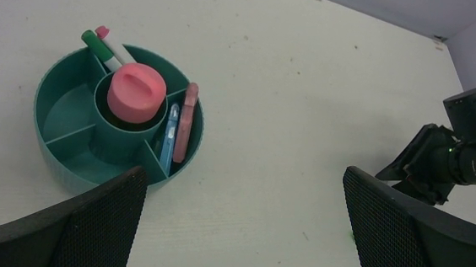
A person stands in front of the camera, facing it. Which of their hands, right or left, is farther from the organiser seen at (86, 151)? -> left
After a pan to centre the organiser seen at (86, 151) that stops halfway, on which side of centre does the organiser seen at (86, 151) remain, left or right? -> left
